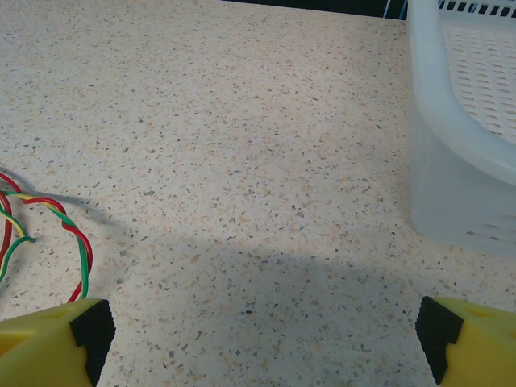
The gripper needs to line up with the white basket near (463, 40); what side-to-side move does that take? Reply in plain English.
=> Probably 7.9 inches to the right.
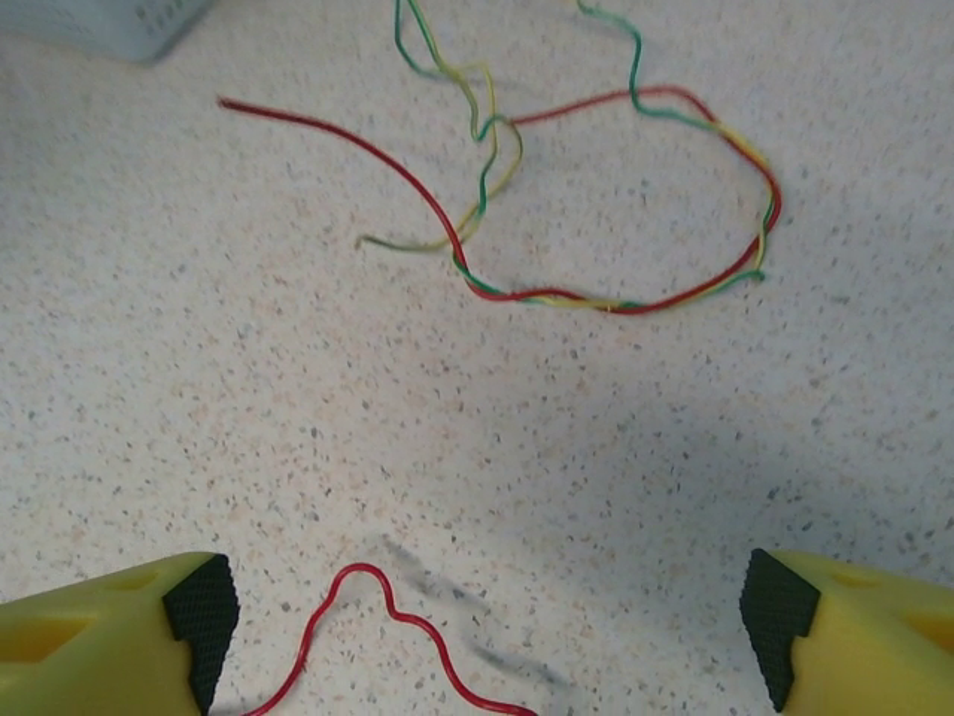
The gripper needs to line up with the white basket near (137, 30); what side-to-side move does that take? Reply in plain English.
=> Probably 9.1 inches to the left.
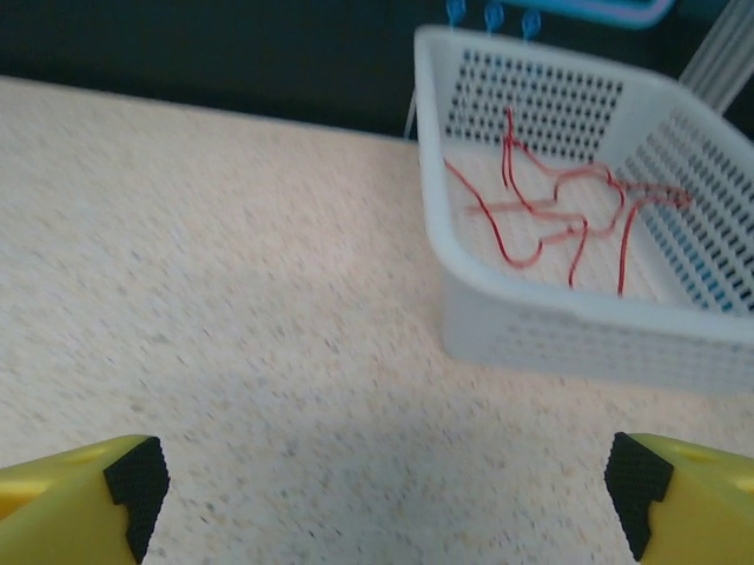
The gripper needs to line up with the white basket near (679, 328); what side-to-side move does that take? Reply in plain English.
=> Probably 4.9 inches to the right.
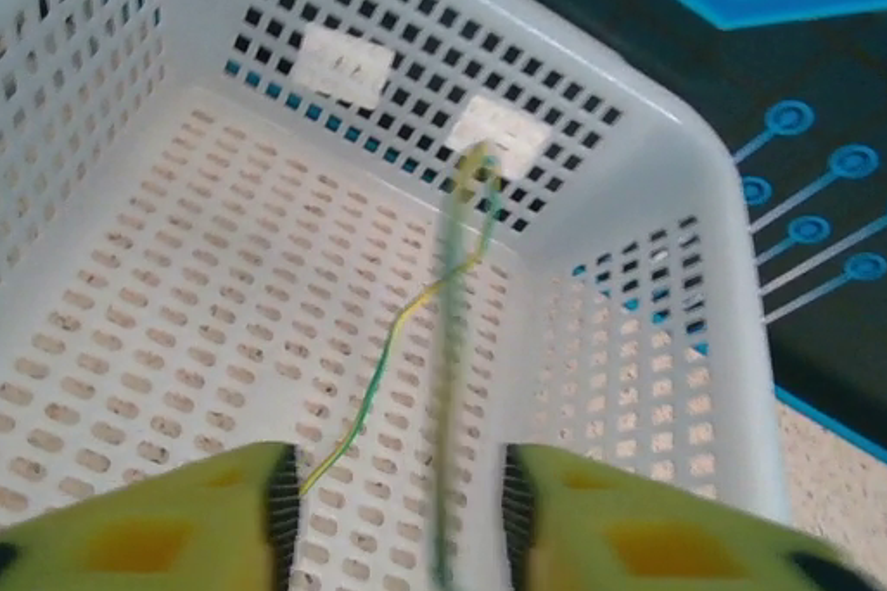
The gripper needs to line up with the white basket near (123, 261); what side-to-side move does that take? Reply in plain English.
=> Probably 4.1 inches to the left.
